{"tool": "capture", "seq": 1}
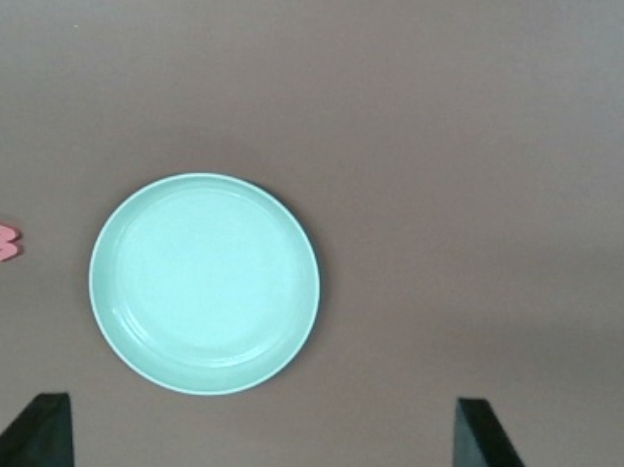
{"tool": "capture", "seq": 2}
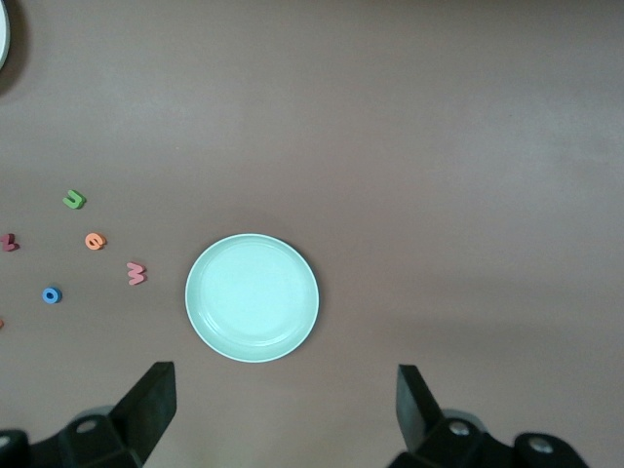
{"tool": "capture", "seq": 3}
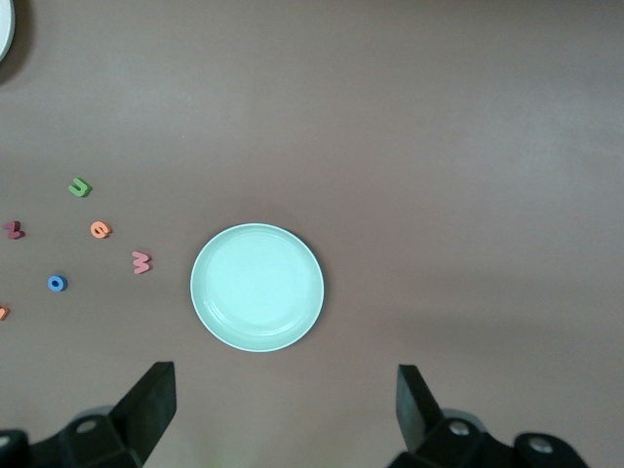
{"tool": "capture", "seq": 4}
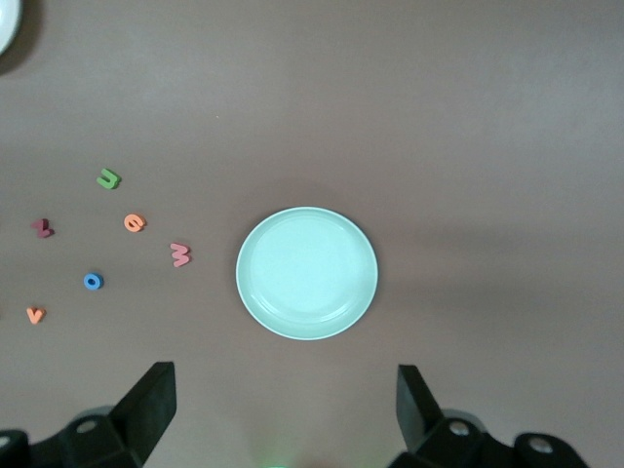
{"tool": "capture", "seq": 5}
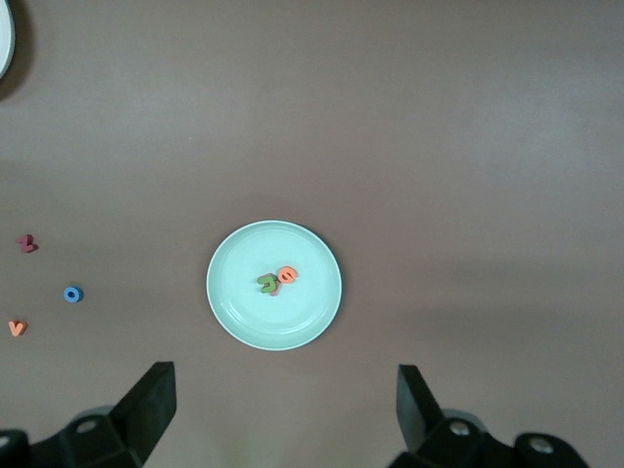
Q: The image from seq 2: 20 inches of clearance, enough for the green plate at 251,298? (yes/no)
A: yes
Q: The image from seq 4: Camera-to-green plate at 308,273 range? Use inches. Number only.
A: 21.8
